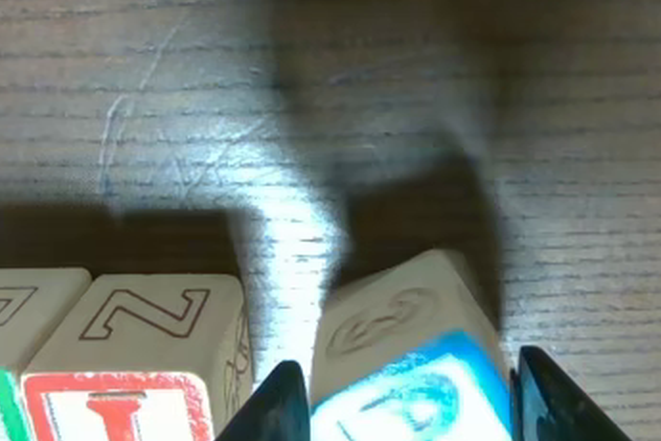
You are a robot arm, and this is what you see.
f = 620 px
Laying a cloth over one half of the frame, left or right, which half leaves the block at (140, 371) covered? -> Left.
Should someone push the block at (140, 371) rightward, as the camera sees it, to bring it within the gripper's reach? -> Yes.
